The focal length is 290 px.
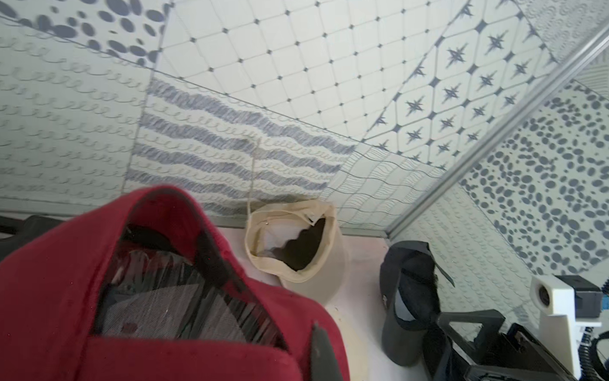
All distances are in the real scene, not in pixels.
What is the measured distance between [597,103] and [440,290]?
0.565m

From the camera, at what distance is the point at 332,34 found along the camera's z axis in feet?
1.425

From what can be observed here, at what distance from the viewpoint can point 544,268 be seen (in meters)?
0.684

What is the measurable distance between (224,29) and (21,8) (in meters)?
0.211

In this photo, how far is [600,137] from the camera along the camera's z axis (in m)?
0.631

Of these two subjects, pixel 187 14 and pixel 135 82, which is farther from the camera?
pixel 135 82

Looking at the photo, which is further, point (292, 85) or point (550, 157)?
point (550, 157)

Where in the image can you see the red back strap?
(185, 357)

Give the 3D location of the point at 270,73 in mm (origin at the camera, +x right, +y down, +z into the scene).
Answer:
(-54, -170, 446)

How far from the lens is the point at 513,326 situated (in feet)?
1.176

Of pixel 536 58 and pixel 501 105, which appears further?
pixel 501 105

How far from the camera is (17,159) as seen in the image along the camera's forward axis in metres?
0.411

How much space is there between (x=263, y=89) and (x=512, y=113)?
66.9 centimetres

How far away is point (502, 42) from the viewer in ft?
1.866

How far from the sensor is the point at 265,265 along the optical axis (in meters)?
0.530

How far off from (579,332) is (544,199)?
517 millimetres

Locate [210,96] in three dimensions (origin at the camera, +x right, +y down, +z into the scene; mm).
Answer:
(-144, -135, 439)

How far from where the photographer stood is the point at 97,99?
1.279 ft
